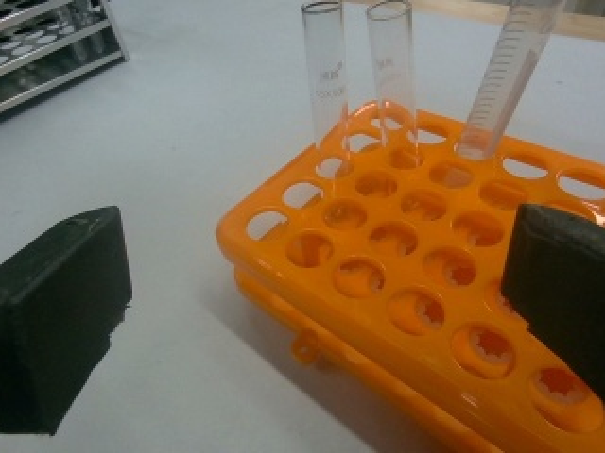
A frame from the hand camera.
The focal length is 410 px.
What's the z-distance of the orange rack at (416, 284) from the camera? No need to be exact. 0.14 metres
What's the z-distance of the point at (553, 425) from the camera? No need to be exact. 0.11 metres
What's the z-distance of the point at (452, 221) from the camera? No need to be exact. 0.16 metres
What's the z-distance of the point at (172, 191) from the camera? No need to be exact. 0.27 metres
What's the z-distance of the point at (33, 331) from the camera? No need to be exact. 0.06 metres
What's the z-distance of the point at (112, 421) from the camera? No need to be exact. 0.17 metres
